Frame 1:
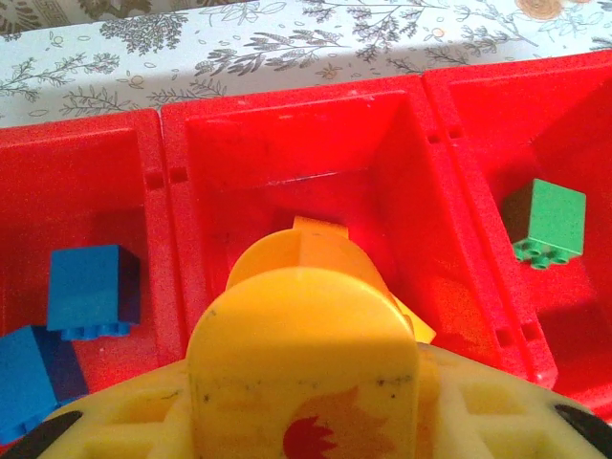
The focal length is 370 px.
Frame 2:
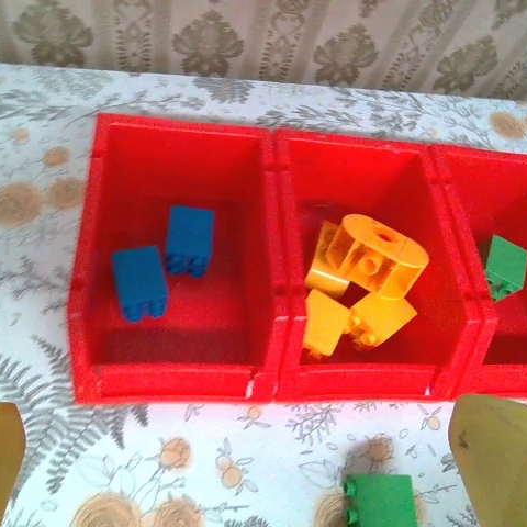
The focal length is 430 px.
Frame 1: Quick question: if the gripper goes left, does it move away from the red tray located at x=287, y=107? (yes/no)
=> no
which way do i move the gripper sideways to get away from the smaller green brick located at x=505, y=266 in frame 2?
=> left
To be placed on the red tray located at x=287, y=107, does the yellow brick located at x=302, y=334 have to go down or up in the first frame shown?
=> up
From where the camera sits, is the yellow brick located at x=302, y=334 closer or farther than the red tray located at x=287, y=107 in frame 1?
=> closer
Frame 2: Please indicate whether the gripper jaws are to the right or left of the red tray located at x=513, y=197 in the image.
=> left
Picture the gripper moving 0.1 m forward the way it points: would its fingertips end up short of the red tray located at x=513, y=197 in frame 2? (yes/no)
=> yes
